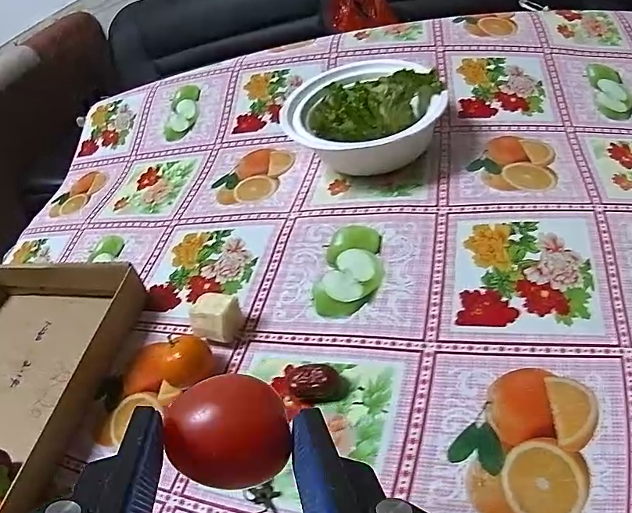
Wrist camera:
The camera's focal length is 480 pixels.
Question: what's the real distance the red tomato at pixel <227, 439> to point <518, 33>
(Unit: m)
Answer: About 0.543 metres.

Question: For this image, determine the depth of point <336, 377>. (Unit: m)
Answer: 0.268 metres from the camera.

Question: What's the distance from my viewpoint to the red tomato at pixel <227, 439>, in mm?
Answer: 112 millimetres or so.

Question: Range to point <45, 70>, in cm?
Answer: 142.9 centimetres from the camera.

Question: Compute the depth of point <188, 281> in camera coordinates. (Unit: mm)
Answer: Around 382 millimetres.

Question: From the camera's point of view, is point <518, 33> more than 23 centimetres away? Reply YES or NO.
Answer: YES

